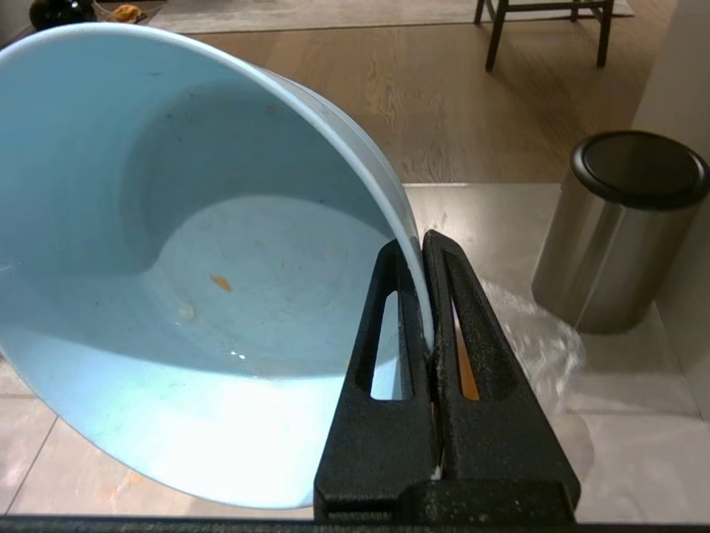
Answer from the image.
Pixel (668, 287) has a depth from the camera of 85 cm.
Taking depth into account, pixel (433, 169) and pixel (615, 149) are 58 cm apart.
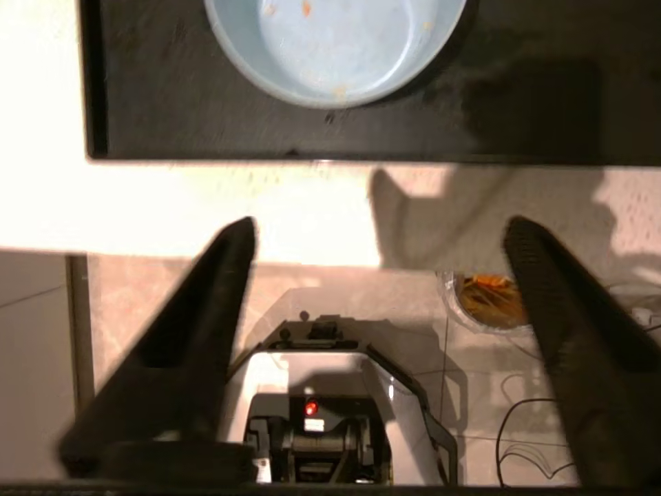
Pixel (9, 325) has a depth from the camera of 97 cm.
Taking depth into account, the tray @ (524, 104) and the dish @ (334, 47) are 11 cm apart.
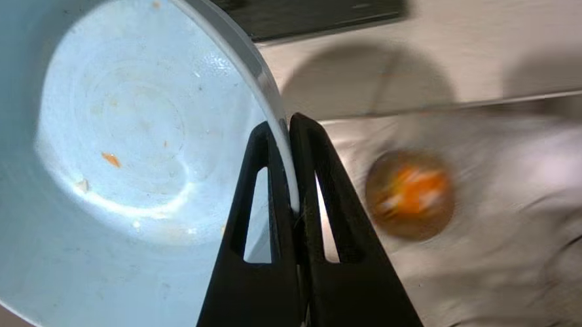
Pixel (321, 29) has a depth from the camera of 34 cm.
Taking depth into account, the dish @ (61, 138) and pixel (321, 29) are 21 cm apart.
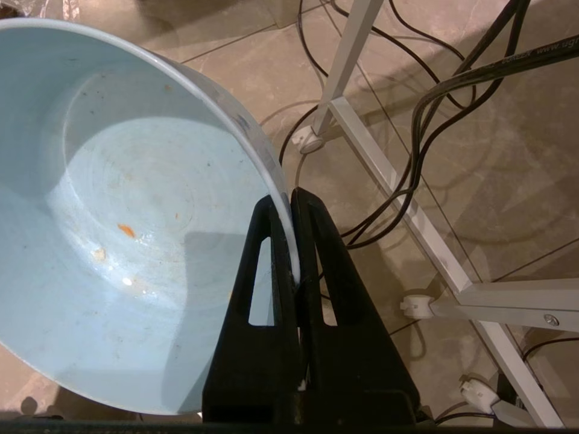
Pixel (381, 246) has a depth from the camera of 69 cm.
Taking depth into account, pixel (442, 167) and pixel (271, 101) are 33 cm apart.
